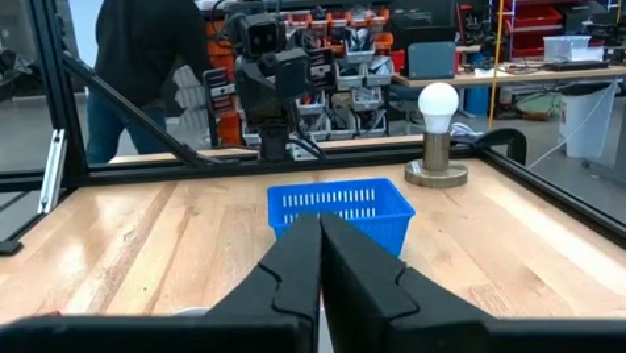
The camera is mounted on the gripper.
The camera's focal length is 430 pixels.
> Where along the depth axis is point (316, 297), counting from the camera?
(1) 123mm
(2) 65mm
(2)
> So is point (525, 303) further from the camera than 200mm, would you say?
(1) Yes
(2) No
(1)
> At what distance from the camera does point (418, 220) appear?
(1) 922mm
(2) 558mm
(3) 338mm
(2)
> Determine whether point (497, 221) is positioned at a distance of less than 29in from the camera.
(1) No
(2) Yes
(2)
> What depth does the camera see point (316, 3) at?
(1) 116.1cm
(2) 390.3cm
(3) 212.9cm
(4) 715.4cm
(3)
